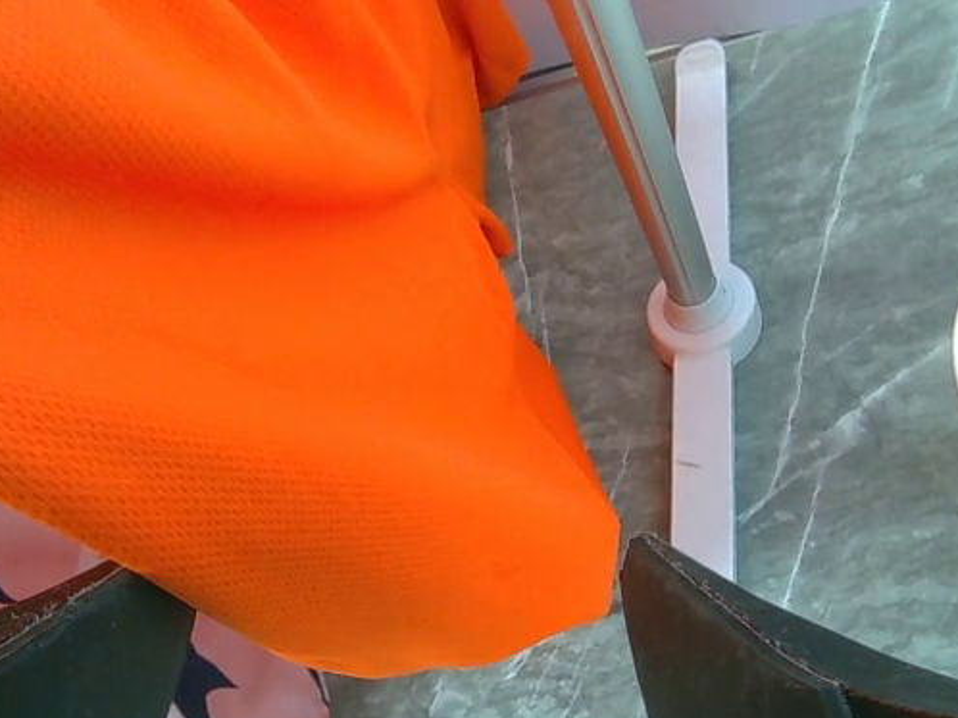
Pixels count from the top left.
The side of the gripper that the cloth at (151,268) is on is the left.
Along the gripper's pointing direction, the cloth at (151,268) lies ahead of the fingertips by 2.7 centimeters.
